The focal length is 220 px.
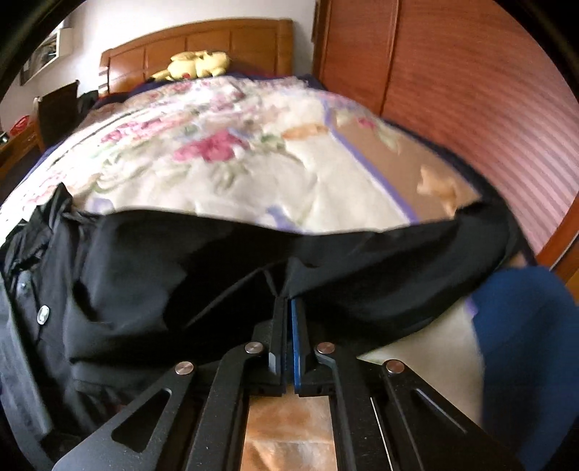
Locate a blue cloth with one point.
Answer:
(524, 344)

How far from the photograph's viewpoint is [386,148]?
33.5cm

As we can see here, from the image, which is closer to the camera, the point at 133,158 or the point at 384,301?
the point at 384,301

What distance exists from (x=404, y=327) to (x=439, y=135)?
21.44 inches

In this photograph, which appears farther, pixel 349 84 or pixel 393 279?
pixel 349 84

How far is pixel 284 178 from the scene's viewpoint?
12.35 inches

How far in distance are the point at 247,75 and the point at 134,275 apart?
140.4 cm

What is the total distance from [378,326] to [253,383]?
0.109 m

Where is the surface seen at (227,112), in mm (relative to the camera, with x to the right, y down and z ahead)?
(-189, -411, 575)

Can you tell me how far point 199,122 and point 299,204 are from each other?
457mm

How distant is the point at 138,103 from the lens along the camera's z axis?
0.797 metres

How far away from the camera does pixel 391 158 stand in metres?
0.320

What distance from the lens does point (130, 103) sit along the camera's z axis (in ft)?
2.630

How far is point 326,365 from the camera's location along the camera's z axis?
0.228 ft

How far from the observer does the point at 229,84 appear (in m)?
0.916

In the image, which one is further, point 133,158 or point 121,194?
point 133,158

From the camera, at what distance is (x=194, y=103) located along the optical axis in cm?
73.7

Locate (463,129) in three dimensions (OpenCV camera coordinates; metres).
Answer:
(0.409, -0.280, 0.355)
